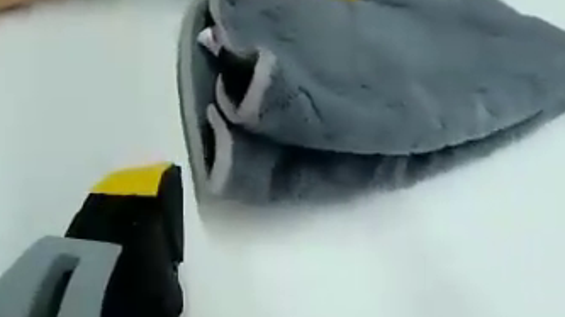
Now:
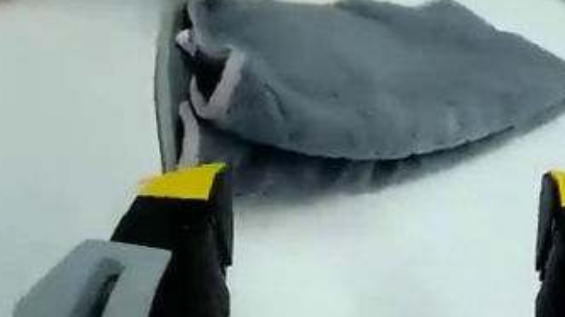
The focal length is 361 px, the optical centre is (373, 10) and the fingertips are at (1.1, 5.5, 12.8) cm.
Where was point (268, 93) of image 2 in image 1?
[302, 95]
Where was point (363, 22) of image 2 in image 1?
[388, 12]
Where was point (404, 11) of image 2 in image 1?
out of view
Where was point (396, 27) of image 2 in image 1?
[420, 15]
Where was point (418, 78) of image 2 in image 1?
[446, 67]
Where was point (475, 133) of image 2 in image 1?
[506, 120]
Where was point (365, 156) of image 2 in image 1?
[399, 151]
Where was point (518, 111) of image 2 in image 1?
[546, 96]
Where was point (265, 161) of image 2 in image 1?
[299, 163]
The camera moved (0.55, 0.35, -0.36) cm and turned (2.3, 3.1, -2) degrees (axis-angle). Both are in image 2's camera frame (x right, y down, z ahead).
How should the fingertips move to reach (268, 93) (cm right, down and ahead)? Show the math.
Same point in image 1: (302, 95)
Lens distortion: too large to triangulate
Depth by eye ~ 16.7 cm
Right of the camera ~ -5.1 cm
Down from the camera ~ 4.0 cm
Offset = (right, down, depth) - fingertips = (-5.1, 4.0, 16.7) - (1.1, 5.5, 12.8) = (-6.2, -1.5, 3.9) cm
Would closing now pinch that exact spot? no
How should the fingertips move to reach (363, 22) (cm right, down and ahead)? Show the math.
Same point in image 1: (388, 12)
Lens distortion: small
Without the rotation = (388, 12) rotated by (-2.3, -3.1, 2) degrees = (368, 27)
Disparity in x = 368 - 363 = 5 px, too small to triangulate
Depth by eye ~ 34.6 cm
Right of the camera = (x - centre x) * depth / focal length = (363 - 373) * 34.6 / 361 = -1.0 cm
Down from the camera = (y - centre y) * depth / focal length = (22 - 10) * 34.6 / 361 = 1.2 cm
Offset = (right, down, depth) - fingertips = (-1.0, 1.2, 34.6) - (1.1, 5.5, 12.8) = (-2.1, -4.3, 21.8) cm
Would closing now pinch that exact spot? no
